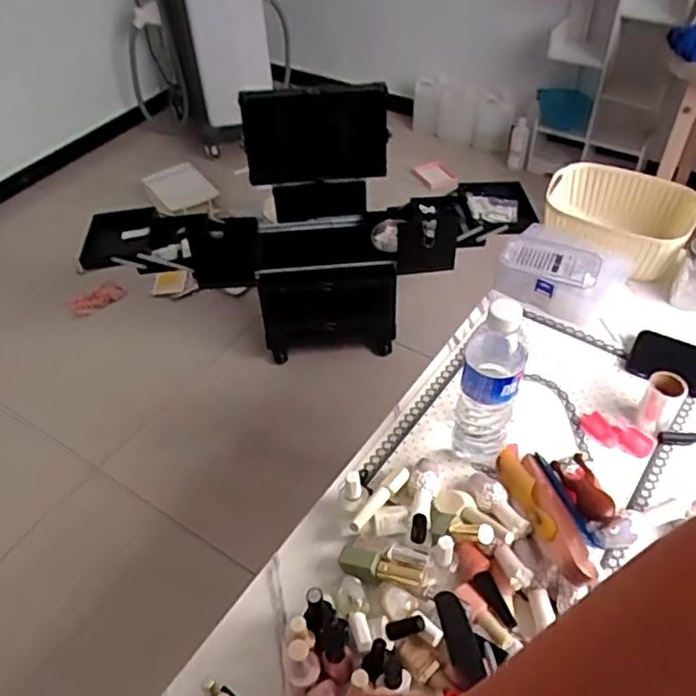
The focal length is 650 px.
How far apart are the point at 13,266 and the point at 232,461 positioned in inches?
36.21

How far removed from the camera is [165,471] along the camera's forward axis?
196.0 centimetres

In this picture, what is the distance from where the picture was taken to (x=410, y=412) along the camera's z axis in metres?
0.81

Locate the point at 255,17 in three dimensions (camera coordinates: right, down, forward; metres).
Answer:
(-0.337, -1.200, 2.349)

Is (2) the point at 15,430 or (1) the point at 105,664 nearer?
(1) the point at 105,664

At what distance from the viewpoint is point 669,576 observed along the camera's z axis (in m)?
0.38

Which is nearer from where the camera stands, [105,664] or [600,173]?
[600,173]

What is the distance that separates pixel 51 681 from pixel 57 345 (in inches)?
38.36

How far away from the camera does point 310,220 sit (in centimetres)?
177.3

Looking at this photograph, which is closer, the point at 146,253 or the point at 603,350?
the point at 603,350

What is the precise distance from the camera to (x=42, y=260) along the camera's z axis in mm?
2069

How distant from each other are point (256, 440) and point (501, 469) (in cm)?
137.2

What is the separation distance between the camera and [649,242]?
89.5 cm

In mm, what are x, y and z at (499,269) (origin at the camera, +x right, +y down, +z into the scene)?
(214, -111, 912)

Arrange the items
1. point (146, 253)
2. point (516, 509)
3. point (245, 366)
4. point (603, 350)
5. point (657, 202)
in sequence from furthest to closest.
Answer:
point (245, 366), point (146, 253), point (657, 202), point (603, 350), point (516, 509)

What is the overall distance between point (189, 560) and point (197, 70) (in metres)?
1.89

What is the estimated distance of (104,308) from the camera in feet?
6.63

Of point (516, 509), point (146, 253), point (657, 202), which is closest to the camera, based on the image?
point (516, 509)

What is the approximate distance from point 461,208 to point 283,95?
54.4 cm

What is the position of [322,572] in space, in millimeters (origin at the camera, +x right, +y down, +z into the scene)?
(-27, 233, 671)

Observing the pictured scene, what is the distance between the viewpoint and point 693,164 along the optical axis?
2120 mm

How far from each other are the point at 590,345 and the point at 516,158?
1.82m

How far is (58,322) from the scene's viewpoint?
1.96 m
